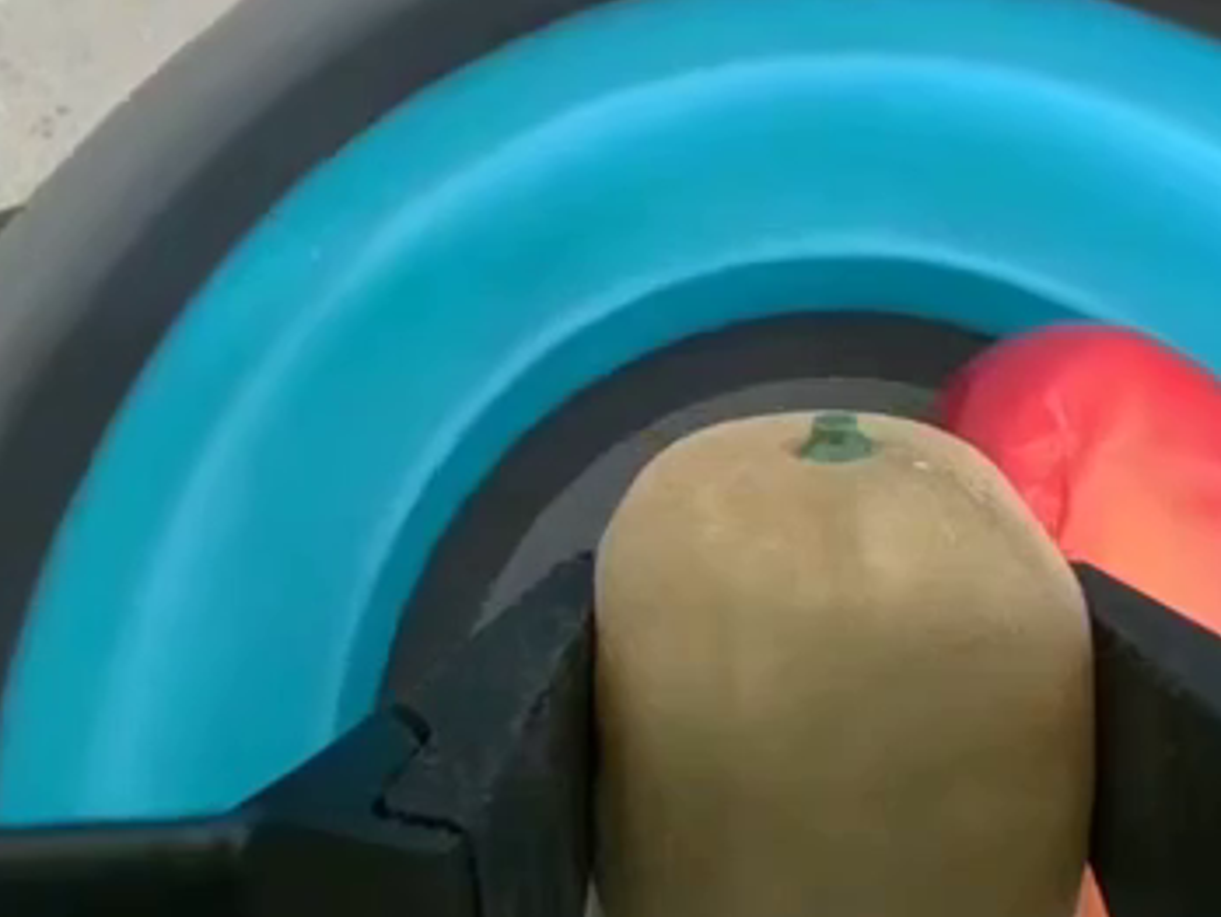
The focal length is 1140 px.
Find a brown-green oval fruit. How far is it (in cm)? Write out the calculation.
Location: (837, 600)
Edge pixels: (600, 719), (1089, 719)
Size in the image = 1089 − 600 = 489 px
True size ≈ 3.7 cm
Depth = focal length × true size / size in the image = 1140 × 3.7 / 489 = 8.6 cm
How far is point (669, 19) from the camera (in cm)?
12.9
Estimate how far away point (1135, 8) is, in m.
0.131
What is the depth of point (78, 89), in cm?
129.7
